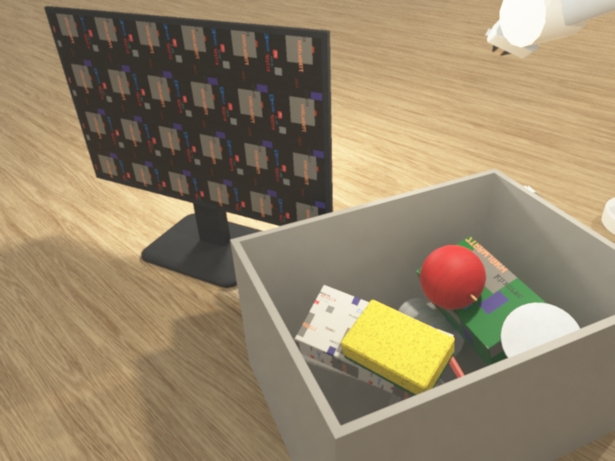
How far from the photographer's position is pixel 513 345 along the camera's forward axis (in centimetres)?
61.1

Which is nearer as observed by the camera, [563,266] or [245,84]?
[563,266]

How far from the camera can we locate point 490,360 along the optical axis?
643mm

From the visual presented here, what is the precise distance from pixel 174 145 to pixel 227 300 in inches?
10.94

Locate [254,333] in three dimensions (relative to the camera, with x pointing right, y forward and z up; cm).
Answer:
(-6.7, 65.7, -13.0)

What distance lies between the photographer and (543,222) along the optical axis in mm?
688

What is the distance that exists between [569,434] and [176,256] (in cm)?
68.3

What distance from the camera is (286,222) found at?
0.863m

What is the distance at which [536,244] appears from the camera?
709mm

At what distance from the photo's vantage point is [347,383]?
72.3 centimetres

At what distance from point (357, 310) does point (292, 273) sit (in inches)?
4.20

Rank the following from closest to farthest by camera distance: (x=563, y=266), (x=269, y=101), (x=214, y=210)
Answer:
1. (x=563, y=266)
2. (x=269, y=101)
3. (x=214, y=210)

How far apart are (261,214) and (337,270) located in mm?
209

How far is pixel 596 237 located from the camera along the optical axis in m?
0.614

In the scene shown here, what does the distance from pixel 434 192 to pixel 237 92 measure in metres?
0.319

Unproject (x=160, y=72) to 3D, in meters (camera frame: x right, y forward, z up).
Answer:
(-0.230, 0.819, 0.247)

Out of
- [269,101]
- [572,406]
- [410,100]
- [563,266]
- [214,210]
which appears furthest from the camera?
[410,100]

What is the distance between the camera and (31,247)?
1032 millimetres

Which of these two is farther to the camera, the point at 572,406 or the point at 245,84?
the point at 245,84

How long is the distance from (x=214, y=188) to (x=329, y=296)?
0.345m

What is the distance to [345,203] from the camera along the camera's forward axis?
1118mm

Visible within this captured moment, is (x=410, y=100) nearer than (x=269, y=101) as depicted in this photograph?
No

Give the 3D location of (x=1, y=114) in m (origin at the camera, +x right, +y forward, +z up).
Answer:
(-0.955, 1.633, 0.361)
